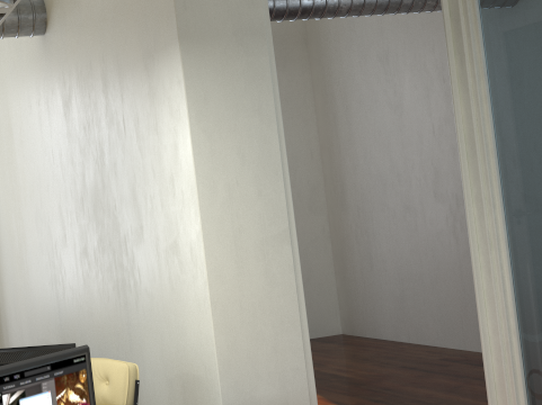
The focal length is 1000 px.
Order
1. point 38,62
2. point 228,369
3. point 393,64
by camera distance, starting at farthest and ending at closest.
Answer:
point 393,64
point 38,62
point 228,369

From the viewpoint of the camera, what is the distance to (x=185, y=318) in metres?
6.00

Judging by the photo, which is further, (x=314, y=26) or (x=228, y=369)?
(x=314, y=26)

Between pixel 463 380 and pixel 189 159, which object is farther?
pixel 463 380

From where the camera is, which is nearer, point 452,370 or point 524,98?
point 524,98

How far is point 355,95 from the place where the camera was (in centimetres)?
1301

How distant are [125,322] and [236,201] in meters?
1.77

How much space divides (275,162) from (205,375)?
4.23ft

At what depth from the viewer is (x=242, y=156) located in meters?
5.78

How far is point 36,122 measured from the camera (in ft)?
29.0

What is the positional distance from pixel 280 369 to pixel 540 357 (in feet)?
4.97

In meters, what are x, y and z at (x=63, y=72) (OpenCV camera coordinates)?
(-1.64, -1.05, 7.86)

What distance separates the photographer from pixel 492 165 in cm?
634

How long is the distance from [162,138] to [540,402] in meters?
2.67

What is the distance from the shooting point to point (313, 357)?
1201 centimetres

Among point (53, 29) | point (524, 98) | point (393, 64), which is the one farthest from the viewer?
point (393, 64)

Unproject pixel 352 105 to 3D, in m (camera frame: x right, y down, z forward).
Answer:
(0.98, -1.23, 13.10)

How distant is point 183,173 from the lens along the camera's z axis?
5.80 metres

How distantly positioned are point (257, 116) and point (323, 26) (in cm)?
792

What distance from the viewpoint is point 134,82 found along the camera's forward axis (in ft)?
20.9

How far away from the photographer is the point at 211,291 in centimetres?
564

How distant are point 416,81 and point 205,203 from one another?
664 cm

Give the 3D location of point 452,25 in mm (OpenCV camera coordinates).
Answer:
(1068, -1076, 6445)
